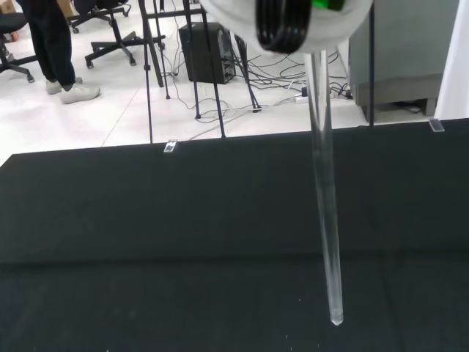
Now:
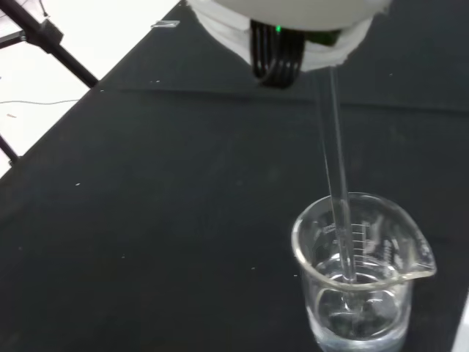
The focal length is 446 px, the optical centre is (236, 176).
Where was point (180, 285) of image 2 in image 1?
out of view
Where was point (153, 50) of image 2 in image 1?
out of view
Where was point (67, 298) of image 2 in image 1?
out of view
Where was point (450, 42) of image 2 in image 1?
[207, 198]
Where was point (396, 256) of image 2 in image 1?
out of view
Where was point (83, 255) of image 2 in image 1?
out of view
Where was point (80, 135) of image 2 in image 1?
out of view
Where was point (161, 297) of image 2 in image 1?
out of view
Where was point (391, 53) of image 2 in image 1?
[166, 211]
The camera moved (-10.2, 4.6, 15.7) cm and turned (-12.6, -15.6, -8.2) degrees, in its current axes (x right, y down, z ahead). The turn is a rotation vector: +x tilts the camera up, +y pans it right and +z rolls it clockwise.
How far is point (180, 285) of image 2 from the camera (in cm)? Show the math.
In image 1: out of view, so can't triangulate
Depth by eye ≈ 36.8 cm
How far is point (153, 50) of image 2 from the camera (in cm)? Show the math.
In image 1: out of view, so can't triangulate
Depth by eye ≈ 67.9 cm
